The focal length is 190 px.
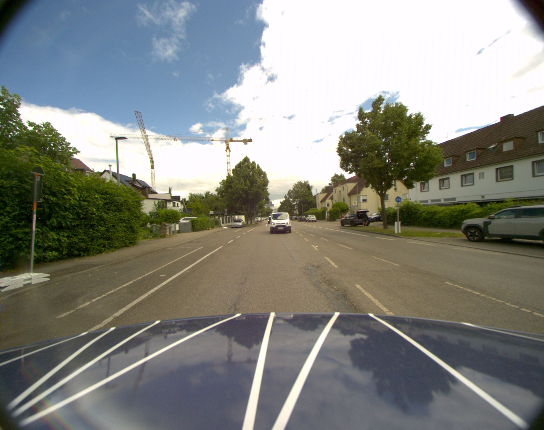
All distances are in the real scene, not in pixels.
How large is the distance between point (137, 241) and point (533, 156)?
32272 mm

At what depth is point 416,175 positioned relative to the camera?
14.2 m

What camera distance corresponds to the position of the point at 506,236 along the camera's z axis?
26.1 ft

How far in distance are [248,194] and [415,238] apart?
2865 centimetres

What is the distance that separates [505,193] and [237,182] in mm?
32978

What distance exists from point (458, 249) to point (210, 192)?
233 feet

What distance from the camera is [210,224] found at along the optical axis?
1034 inches

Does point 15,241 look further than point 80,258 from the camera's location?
No

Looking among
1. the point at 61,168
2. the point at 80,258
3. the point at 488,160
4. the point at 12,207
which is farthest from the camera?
the point at 488,160

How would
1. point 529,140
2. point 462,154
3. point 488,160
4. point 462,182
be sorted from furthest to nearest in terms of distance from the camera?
1. point 462,154
2. point 462,182
3. point 488,160
4. point 529,140

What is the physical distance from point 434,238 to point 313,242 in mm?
7481

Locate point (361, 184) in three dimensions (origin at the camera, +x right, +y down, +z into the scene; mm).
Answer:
(18762, -6934, 40538)

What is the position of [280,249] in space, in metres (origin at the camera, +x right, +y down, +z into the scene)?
(0.40, 1.65, 9.85)

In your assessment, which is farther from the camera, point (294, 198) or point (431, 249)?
point (294, 198)

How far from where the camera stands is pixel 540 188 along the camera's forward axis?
16931 millimetres

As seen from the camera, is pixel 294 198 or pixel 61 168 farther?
pixel 294 198

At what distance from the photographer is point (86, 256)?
8.10m

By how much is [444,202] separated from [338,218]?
1719cm

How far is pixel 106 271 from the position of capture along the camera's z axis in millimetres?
6549

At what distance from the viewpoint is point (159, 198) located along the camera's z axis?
3781 centimetres

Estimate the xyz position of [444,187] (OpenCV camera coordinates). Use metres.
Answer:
(23.74, -4.14, 26.48)

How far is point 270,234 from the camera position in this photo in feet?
59.7

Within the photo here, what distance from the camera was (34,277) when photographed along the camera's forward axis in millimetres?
5776
